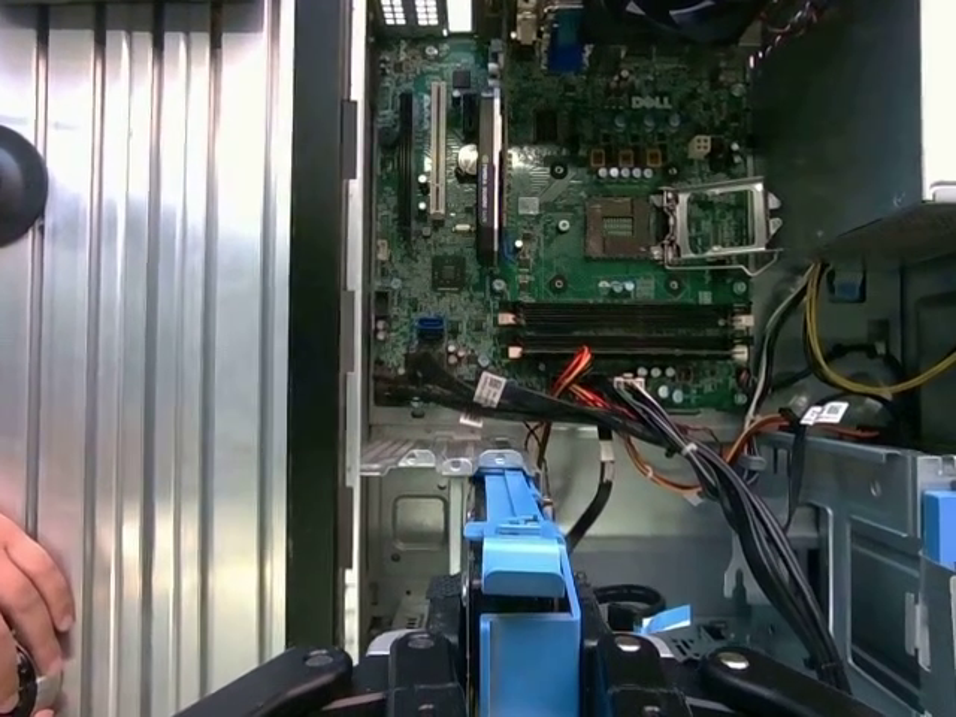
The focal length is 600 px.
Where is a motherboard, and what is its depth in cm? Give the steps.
Pixel: (565, 197)
Endpoints: (376, 218), (765, 231)
Size in pixels = √((765 − 376)² + (231 − 218)²) = 389 px
Real size ≈ 24.4 cm
Depth = focal length × real size ÷ size in pixels = 600 × 24.4 ÷ 389 = 37.6 cm
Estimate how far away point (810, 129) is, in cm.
32.8
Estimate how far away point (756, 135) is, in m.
0.39
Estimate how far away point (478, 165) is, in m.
0.32
